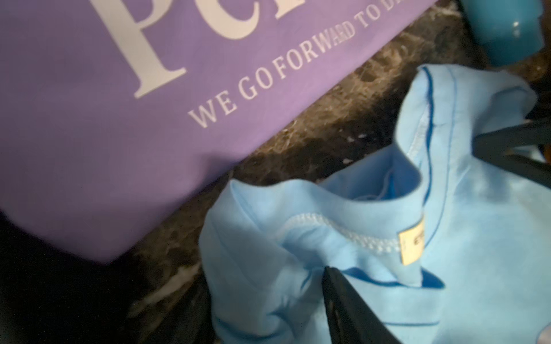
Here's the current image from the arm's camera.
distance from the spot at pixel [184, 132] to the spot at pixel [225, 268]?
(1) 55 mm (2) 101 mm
(1)
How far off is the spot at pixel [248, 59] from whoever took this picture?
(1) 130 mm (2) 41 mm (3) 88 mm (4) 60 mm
(3)
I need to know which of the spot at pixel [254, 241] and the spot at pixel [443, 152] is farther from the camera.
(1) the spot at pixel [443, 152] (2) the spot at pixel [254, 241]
(1)
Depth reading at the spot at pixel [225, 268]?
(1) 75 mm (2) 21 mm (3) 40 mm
(1)
